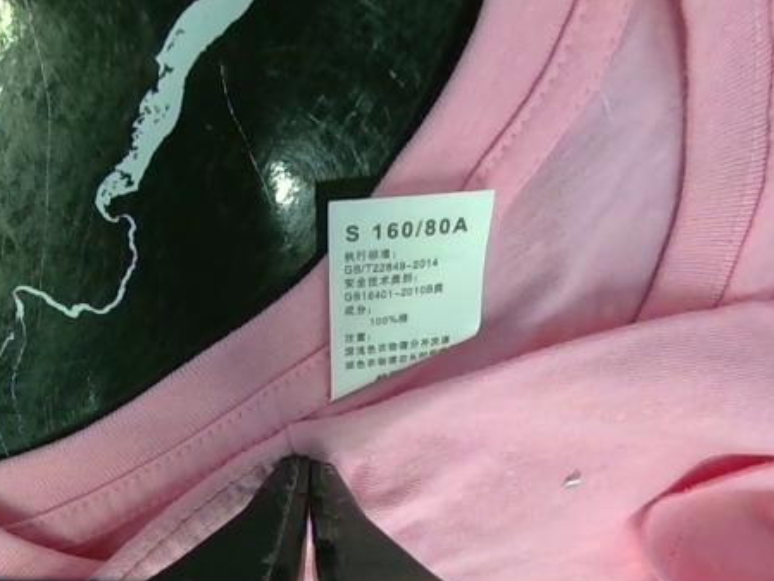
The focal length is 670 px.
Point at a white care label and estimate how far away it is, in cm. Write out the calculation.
Position in the image: (407, 254)
Endpoints: (329, 297), (481, 293)
Size in pixels = √((481 − 329)² + (297 − 293)²) = 152 px
True size ≈ 3.1 cm
Depth = focal length × true size / size in pixels = 670 × 3.1 / 152 = 13.7 cm
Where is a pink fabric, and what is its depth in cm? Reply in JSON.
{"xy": [661, 124], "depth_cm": 12.7}
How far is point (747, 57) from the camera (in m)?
0.122
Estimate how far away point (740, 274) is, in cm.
14.8
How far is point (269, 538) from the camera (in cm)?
9.6
